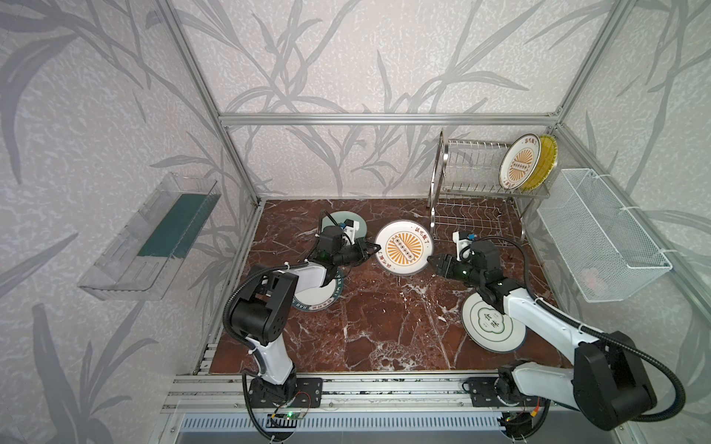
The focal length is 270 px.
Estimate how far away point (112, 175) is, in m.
0.599
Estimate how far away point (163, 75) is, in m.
0.744
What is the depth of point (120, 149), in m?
0.620
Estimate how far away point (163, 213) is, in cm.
74.3
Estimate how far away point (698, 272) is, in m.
0.575
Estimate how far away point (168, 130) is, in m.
0.767
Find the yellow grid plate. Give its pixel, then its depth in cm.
(549, 150), 80.7 cm
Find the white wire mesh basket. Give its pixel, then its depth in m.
(619, 263), 0.612 m
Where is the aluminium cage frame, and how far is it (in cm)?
(224, 120), 96.1 cm
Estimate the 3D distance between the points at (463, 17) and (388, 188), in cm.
66.9
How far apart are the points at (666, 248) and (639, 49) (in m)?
0.509
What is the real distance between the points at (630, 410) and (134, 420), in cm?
100.7
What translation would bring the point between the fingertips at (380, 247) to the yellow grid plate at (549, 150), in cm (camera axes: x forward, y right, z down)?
-11.0, 49.9, -29.8
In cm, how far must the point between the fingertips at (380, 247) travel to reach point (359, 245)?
11.0
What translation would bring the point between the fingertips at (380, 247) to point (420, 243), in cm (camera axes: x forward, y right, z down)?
0.0, 13.7, -1.4
